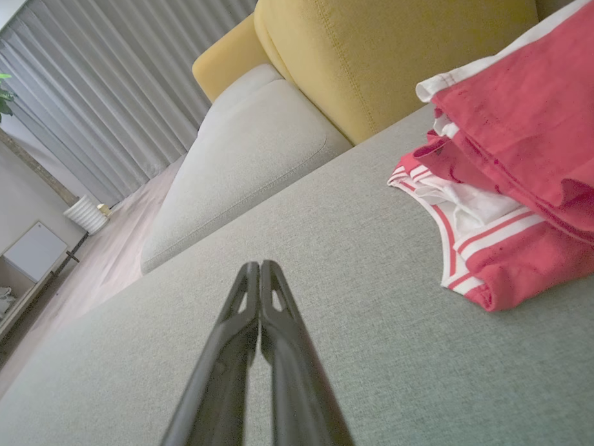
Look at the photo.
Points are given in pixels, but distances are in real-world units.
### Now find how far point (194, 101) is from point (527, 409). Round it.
3.9 m

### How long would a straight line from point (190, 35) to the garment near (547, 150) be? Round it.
3.8 m

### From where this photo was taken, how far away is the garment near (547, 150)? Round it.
0.2 m

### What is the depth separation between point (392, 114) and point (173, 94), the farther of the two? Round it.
2.9 m

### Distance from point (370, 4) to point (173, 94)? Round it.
3.6 m

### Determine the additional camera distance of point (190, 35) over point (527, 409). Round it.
3.1 m

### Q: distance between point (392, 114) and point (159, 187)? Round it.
3.0 m

